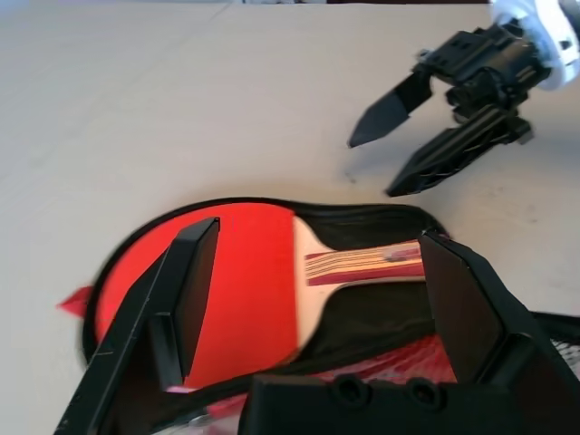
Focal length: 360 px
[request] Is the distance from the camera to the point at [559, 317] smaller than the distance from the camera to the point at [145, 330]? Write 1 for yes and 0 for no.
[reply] 0
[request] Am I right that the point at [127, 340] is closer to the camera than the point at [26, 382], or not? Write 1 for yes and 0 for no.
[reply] 1
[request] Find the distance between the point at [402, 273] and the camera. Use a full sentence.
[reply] By my estimate, the point at [402, 273] is 25.2 centimeters from the camera.
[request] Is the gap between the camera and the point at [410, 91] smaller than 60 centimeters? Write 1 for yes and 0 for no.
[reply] 1
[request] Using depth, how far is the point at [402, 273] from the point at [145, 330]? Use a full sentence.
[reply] Going straight from the point at [402, 273] to the point at [145, 330] covers 20.8 centimeters.
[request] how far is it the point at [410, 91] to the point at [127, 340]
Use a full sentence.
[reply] A string stretched from the point at [410, 91] to the point at [127, 340] would measure 26.8 centimeters.
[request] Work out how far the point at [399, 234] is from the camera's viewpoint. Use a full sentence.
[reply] Relative to the camera, the point at [399, 234] sits at a depth of 28.5 centimeters.
